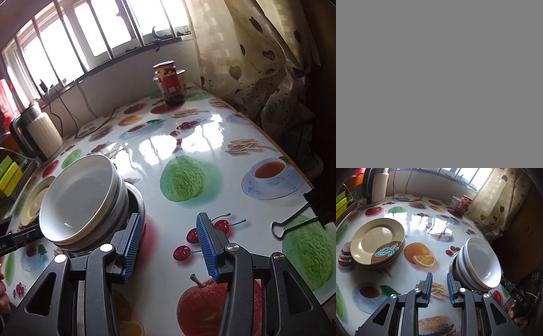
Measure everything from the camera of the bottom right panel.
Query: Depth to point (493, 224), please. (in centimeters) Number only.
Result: 56.2
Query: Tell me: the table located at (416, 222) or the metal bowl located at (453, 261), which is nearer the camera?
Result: metal bowl
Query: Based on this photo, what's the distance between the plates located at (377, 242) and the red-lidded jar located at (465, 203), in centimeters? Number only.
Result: 46.2
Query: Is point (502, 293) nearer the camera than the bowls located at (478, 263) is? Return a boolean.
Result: False
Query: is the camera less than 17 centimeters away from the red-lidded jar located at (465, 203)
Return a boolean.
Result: False
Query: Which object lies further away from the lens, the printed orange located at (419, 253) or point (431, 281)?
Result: printed orange located at (419, 253)
